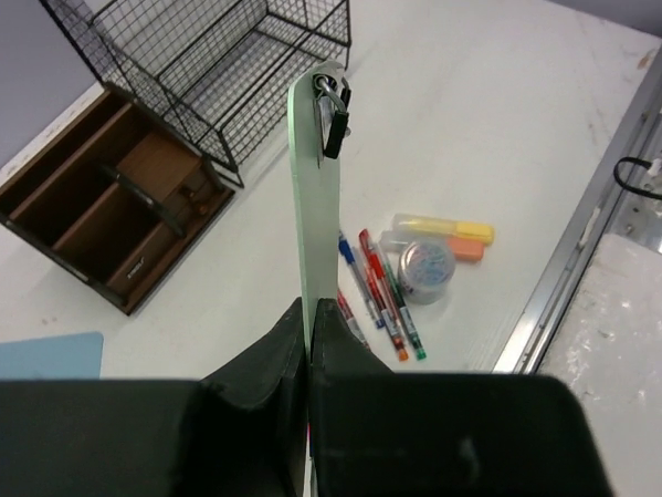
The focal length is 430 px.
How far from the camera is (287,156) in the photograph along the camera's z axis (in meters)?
0.59

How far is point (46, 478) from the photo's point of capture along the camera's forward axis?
30mm

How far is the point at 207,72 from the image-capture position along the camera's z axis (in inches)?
25.66

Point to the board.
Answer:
[315, 188]

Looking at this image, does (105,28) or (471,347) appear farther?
(105,28)

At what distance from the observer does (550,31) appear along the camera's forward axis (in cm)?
65.0

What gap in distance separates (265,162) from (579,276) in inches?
16.14

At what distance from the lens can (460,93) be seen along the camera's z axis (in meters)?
0.61

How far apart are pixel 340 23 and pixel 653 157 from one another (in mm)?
449

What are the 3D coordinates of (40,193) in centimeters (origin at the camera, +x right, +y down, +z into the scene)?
(-29.0, -5.5, 42.8)

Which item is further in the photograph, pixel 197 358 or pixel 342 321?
pixel 197 358

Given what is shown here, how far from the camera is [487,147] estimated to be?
0.57 meters

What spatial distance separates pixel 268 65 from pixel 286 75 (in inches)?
1.47

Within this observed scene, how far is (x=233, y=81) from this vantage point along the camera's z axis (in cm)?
64.5

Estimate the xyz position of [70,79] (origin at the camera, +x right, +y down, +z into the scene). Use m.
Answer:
(-0.385, -0.250, 0.638)

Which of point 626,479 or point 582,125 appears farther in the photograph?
point 582,125

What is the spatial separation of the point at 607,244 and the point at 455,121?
244 mm

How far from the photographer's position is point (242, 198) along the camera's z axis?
0.56 m
